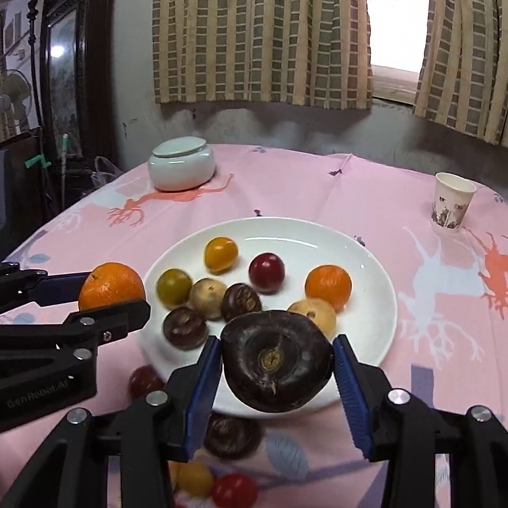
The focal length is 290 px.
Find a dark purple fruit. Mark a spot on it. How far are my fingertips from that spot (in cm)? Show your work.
Where the fingertips would meet: at (281, 349), depth ~ 12.9 cm
Dark purple fruit: at (276, 353), depth ~ 11.1 cm
Ahead = object depth - fingertip depth = 11.1 - 12.9 = -1.8 cm
Right of the fingertips ~ -0.2 cm
Down from the fingertips ~ -0.3 cm
Distance = sqrt(ahead**2 + right**2 + down**2) = sqrt((-1.8)**2 + (-0.2)**2 + (-0.3)**2) = 1.8 cm
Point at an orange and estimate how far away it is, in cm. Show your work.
Pixel: (328, 282)
Edge pixels: (308, 275), (350, 294)
Apparent size = sqrt((350 - 308)**2 + (294 - 275)**2) = 46 px
True size ~ 4.4 cm
Distance from the camera = focal length * true size / apparent size = 290 * 4.4 / 46 = 27.7 cm
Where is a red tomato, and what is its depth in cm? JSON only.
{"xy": [235, 493], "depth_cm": 14.3}
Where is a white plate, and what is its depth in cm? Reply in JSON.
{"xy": [305, 246], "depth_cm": 35.3}
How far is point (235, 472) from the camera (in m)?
0.171
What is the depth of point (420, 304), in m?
0.298
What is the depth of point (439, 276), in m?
0.330
